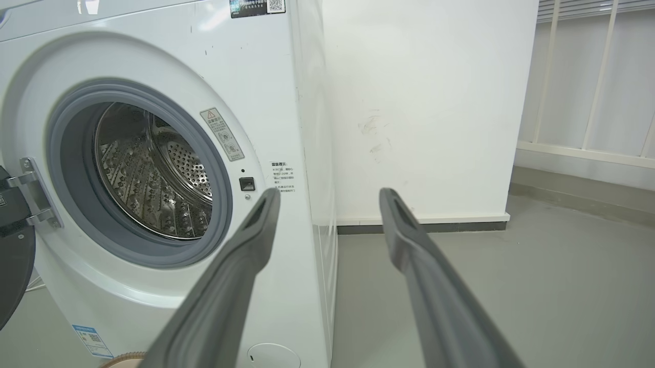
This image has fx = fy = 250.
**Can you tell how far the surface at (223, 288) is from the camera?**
3in

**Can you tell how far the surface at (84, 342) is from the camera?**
23in

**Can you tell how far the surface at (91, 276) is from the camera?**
19in

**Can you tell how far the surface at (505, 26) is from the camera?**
31in

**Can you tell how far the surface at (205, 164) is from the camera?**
15in

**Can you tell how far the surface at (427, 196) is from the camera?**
40in

